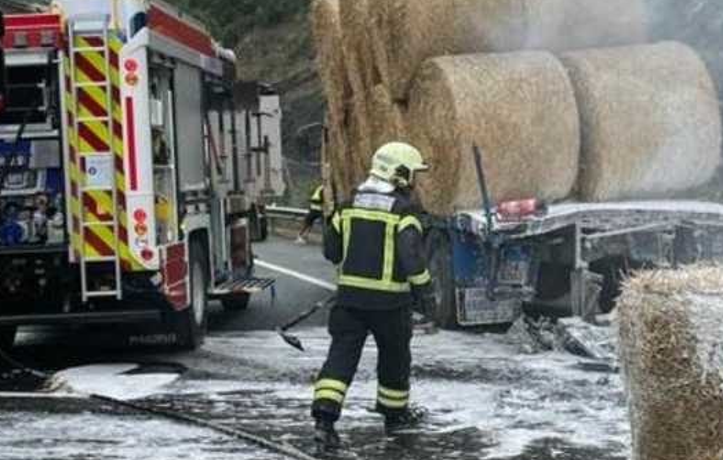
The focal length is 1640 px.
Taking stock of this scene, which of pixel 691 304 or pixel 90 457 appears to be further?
pixel 90 457

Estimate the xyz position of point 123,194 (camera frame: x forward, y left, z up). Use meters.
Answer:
(10.96, 1.57, 0.23)

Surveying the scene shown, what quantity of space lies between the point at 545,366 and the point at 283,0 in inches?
1768

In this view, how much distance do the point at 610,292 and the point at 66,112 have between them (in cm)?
432

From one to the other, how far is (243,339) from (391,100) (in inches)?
90.9

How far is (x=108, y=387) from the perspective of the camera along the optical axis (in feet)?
34.3

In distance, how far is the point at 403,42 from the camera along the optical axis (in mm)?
12903

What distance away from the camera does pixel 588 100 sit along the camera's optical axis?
43.3ft

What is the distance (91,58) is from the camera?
10.9 m

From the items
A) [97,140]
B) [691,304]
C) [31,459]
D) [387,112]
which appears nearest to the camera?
[691,304]

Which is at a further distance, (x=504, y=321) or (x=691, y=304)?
(x=504, y=321)

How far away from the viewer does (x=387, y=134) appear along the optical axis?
45.0ft

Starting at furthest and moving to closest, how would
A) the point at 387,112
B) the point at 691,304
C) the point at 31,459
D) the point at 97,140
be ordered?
the point at 387,112 > the point at 97,140 > the point at 31,459 > the point at 691,304

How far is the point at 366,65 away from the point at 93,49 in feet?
12.0

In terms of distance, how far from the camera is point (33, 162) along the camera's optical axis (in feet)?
37.3

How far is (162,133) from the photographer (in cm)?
1167

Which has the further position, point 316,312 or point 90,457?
point 316,312

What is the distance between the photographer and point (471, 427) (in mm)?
8716

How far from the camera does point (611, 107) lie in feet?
43.1

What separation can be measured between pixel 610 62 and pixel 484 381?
13.4 feet

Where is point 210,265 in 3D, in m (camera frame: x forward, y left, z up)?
(13.52, 1.23, -0.29)

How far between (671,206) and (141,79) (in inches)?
162

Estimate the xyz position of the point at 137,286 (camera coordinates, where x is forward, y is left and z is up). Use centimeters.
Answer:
(1113, 150, -38)
